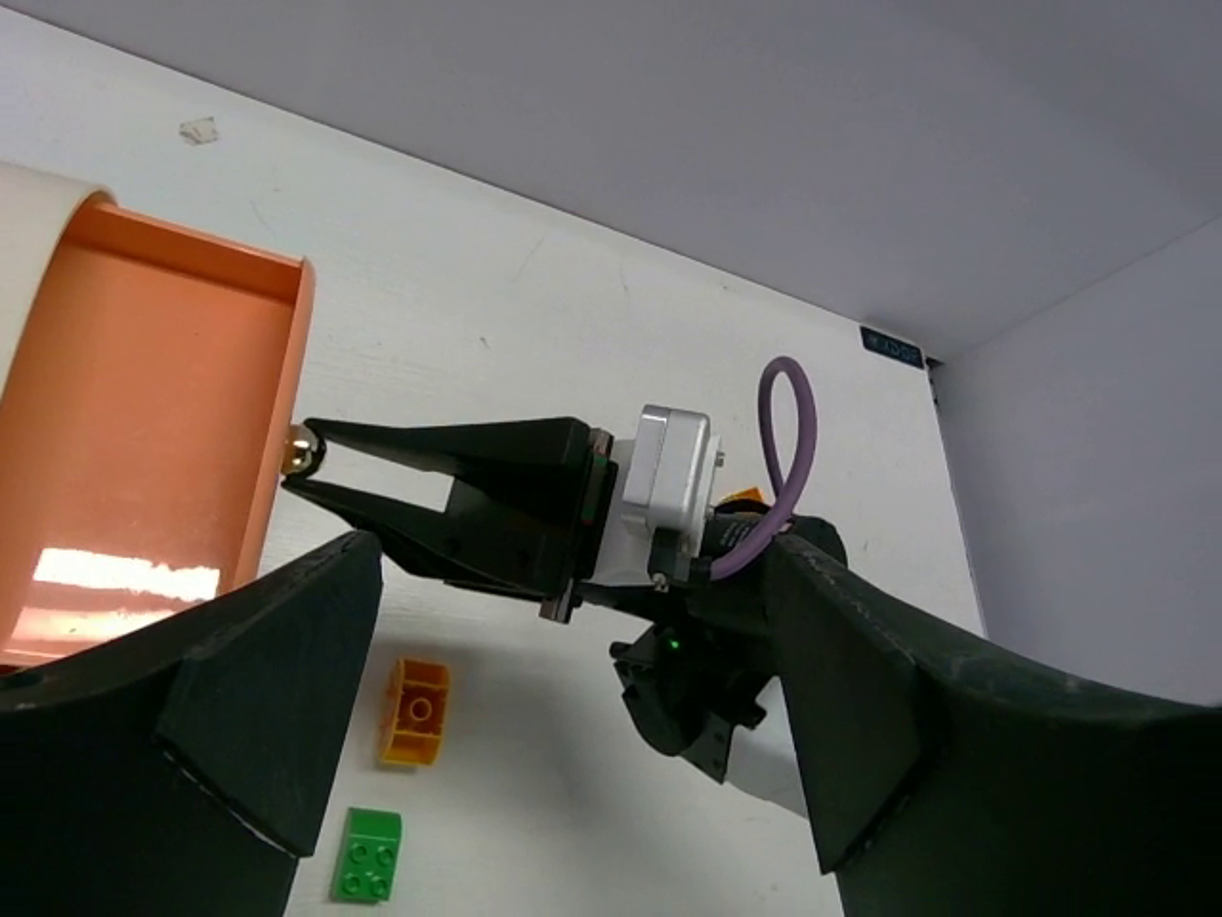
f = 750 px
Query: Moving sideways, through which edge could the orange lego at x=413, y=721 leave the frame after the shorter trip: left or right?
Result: Left
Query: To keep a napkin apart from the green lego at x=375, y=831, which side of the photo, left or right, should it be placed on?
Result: Right
